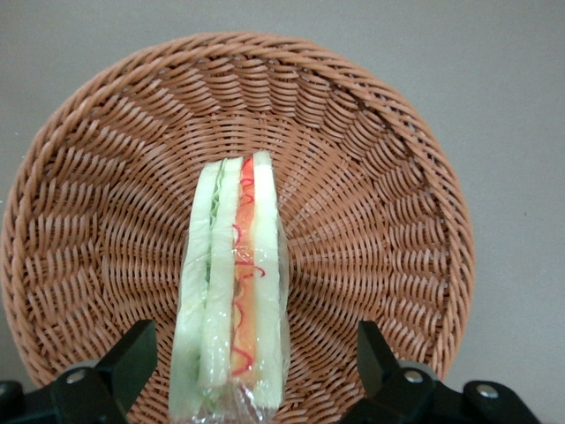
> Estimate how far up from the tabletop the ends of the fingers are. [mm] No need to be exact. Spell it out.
One hundred five millimetres.
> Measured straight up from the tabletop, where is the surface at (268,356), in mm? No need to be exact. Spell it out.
One hundred twenty-one millimetres.
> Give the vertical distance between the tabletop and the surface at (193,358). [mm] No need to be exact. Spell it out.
One hundred twenty-three millimetres.
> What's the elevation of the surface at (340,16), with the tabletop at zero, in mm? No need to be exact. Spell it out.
Zero millimetres.
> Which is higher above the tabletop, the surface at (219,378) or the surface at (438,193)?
The surface at (219,378).
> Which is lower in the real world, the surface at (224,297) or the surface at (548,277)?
The surface at (548,277).
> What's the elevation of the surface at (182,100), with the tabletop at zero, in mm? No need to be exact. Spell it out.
Twenty-nine millimetres.
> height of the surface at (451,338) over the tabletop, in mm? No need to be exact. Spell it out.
Fifty-eight millimetres.
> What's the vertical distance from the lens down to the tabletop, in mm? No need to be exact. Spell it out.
Two hundred sixty-three millimetres.
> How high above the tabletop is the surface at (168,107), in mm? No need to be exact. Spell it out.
Thirty millimetres.
